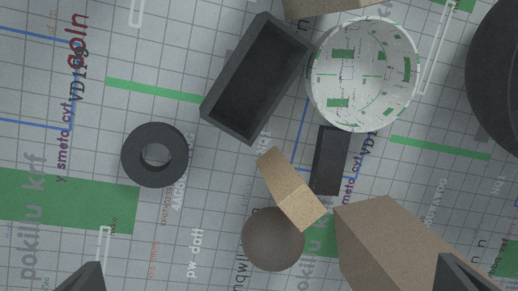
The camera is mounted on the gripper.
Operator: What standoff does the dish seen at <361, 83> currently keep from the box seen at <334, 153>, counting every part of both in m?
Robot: approx. 0.01 m
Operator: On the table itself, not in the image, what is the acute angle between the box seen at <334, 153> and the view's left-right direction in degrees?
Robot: approx. 82 degrees
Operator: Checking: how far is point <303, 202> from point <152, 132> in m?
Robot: approx. 0.17 m
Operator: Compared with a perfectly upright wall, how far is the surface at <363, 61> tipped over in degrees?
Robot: approx. 90 degrees
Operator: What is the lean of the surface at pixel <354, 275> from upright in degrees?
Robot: approx. 0 degrees
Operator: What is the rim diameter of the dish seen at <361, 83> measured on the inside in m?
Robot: approx. 0.11 m
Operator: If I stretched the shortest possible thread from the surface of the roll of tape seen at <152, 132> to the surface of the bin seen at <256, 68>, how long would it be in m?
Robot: approx. 0.03 m
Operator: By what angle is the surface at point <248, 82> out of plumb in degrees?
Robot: approx. 90 degrees
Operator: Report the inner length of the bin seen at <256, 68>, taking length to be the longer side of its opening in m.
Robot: approx. 0.10 m
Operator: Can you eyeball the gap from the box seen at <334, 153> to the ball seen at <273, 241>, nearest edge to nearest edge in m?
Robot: approx. 0.03 m
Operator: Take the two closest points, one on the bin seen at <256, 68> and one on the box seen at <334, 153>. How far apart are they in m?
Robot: approx. 0.07 m
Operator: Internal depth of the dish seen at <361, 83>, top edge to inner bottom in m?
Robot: approx. 0.05 m
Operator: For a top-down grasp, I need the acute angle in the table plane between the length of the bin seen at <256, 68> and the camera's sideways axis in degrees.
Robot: approx. 57 degrees
